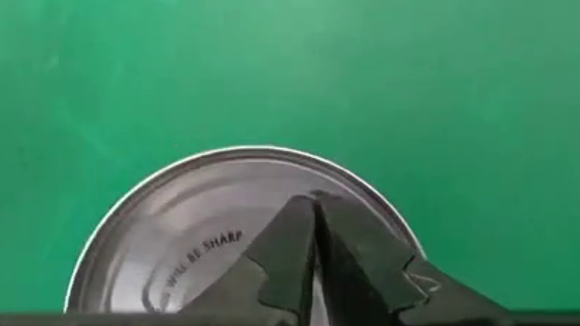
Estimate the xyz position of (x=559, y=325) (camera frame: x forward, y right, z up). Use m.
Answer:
(0.036, 0.020, -0.012)

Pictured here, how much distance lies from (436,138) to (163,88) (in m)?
0.084

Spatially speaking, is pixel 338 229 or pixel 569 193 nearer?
pixel 338 229

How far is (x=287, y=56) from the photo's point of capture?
0.456 feet

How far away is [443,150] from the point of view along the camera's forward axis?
5.67 inches

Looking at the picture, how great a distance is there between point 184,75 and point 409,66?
0.068 metres

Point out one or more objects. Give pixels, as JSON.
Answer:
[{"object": "tin", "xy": [242, 236]}]

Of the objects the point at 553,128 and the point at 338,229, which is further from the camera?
the point at 553,128

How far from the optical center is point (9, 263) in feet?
0.444

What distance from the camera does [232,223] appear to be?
0.137 meters

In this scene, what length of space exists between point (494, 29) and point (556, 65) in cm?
2.3

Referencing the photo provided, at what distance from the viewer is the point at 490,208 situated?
5.74 inches

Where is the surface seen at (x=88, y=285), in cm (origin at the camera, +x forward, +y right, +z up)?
(13.5, -5.8, -3.5)

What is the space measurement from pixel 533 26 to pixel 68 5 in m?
0.142

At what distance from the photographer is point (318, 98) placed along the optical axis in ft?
0.460

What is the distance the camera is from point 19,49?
0.133m

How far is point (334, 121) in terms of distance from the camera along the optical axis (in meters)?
0.141
